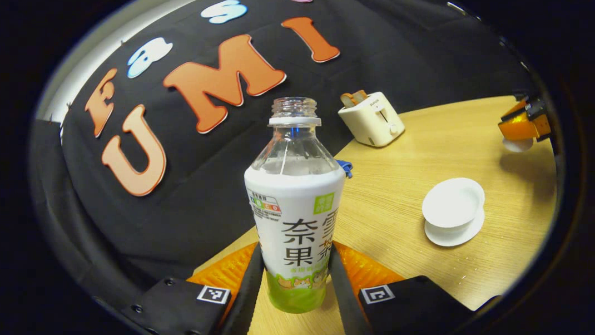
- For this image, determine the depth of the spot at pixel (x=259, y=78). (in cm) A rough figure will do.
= 54
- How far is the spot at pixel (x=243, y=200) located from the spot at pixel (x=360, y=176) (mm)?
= 397
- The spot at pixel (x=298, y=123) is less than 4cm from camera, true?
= No.
